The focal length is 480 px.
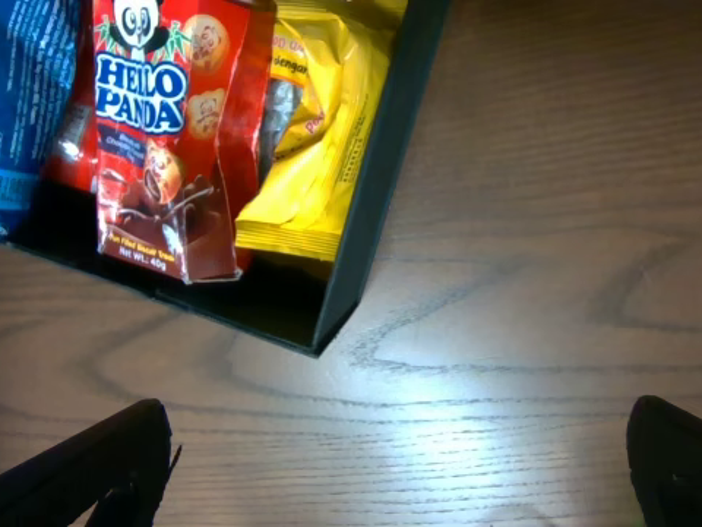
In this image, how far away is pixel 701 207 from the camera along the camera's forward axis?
0.745 feet

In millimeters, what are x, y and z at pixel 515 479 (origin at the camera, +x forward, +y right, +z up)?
(278, 99, -130)

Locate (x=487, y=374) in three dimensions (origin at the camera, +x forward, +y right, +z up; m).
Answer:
(0.270, 0.080, -0.064)

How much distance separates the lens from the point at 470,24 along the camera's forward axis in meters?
0.238

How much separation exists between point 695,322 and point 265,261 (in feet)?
0.794

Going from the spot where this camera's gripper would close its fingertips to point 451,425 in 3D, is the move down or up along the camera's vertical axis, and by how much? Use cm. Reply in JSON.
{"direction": "down", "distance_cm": 6.3}

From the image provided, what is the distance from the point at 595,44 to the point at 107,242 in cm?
25.3

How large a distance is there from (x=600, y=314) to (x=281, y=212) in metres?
0.179

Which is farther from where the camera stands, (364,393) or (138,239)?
(364,393)

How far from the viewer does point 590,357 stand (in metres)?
0.255

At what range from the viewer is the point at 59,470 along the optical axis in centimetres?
7.4

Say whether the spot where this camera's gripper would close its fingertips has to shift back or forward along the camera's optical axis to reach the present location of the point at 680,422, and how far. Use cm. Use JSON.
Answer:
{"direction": "back", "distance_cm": 2.1}

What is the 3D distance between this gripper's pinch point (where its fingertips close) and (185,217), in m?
0.138

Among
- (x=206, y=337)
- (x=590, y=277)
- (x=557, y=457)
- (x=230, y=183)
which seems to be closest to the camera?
(x=230, y=183)

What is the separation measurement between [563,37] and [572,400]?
7.72 inches

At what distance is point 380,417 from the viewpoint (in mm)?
291

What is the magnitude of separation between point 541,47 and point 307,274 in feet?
0.575

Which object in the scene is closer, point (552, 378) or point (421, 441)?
point (552, 378)

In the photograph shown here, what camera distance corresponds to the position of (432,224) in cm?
26.1

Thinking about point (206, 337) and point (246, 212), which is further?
point (206, 337)

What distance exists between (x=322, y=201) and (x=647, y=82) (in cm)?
17.4

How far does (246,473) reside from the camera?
1.052 ft

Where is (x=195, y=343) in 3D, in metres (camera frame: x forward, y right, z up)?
(0.310, -0.098, -0.051)

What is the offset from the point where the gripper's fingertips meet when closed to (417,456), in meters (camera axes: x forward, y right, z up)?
(0.195, 0.033, -0.084)

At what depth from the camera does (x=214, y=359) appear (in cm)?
30.9

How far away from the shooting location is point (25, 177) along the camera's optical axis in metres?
0.222

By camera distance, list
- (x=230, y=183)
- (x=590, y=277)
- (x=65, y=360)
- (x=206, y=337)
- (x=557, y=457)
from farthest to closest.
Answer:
(x=65, y=360)
(x=206, y=337)
(x=557, y=457)
(x=590, y=277)
(x=230, y=183)
